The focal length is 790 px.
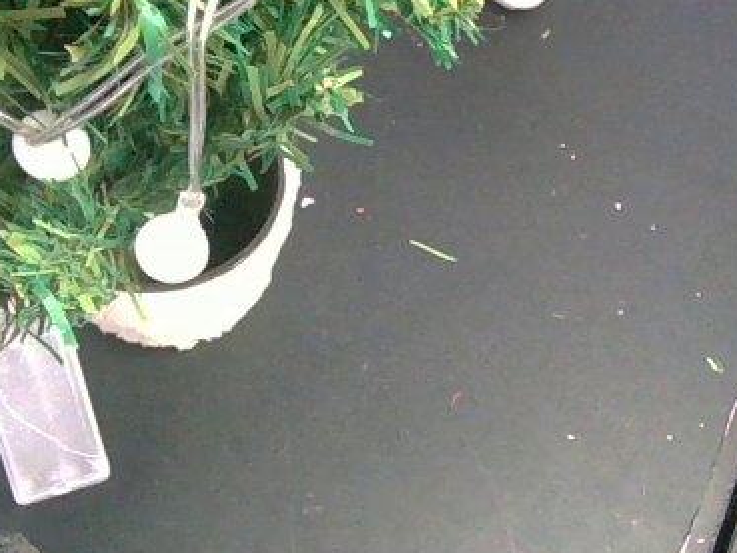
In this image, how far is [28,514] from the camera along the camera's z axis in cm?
29.6

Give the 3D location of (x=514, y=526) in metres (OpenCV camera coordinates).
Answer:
(0.060, 0.103, 0.318)

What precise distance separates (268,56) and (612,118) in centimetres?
31.0

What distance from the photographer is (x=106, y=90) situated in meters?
0.148

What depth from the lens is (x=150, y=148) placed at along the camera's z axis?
179mm

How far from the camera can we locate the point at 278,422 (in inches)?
12.78

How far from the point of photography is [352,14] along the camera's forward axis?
0.171m

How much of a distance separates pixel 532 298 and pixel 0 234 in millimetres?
259

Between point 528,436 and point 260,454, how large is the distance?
0.115 meters

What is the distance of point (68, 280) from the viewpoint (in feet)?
0.531

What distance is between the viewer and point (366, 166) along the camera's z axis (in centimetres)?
38.9

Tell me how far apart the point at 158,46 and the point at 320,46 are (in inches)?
1.51

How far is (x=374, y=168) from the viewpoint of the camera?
1.276 ft

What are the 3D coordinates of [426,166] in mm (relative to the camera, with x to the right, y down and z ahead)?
(29, -54, 394)

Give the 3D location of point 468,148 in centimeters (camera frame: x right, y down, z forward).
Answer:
(5.2, -6.5, 40.4)

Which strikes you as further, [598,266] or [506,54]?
[506,54]

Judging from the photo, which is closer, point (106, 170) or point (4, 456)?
point (106, 170)

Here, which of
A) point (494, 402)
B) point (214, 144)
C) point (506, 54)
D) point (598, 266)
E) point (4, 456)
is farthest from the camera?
point (506, 54)

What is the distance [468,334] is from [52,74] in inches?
9.38

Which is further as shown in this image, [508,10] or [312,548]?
[508,10]

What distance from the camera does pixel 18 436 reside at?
288 millimetres

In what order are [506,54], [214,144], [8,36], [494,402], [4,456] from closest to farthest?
[8,36]
[214,144]
[4,456]
[494,402]
[506,54]

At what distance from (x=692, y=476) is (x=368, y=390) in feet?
0.492
